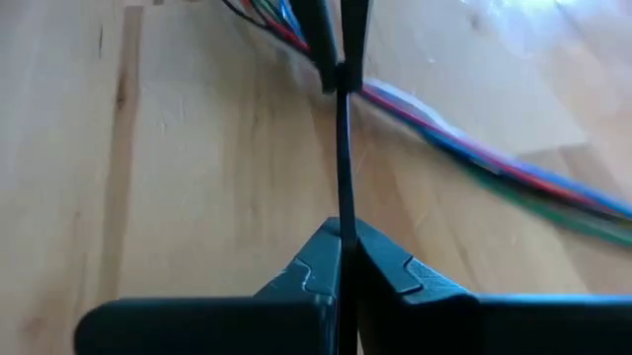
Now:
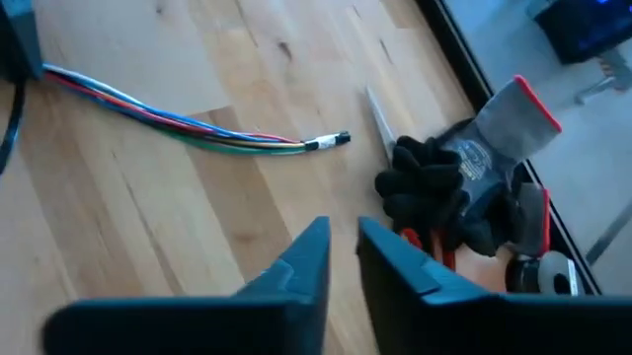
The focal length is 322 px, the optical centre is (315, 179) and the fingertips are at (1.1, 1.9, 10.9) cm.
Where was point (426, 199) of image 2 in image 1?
out of view
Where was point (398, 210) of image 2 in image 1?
out of view
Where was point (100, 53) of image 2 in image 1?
[414, 67]
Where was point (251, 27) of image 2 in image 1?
[590, 38]
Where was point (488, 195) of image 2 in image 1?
out of view
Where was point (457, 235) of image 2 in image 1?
out of view
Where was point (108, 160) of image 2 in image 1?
[430, 202]
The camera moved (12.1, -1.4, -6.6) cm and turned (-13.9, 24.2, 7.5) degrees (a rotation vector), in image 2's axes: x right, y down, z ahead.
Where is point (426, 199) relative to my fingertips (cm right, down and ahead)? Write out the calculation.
Match in image 1: out of view, so can't triangulate
Depth by eye ~ 26.3 cm
Right of the camera = (x - centre x) * depth / focal length = (426 - 315) * 26.3 / 322 = 9.1 cm
Down from the camera = (y - centre y) * depth / focal length = (199 - 179) * 26.3 / 322 = 1.6 cm
From the fingertips = (right, down, depth) - fingertips = (9.1, 1.6, 26.3) - (1.1, 1.9, 10.9) = (8.0, -0.3, 15.4) cm
Between the fingers? no
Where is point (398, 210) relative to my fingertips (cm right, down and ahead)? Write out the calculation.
Match in image 1: out of view, so can't triangulate
Depth by eye ~ 25.8 cm
Right of the camera = (x - centre x) * depth / focal length = (398 - 315) * 25.8 / 322 = 6.7 cm
Down from the camera = (y - centre y) * depth / focal length = (210 - 179) * 25.8 / 322 = 2.5 cm
From the fingertips = (right, down, depth) - fingertips = (6.7, 2.5, 25.8) - (1.1, 1.9, 10.9) = (5.6, 0.6, 14.9) cm
Between the fingers? no
